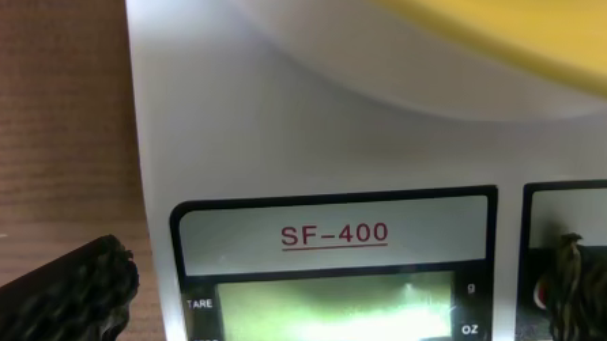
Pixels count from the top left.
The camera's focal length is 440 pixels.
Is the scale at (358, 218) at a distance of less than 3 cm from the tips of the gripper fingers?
Yes
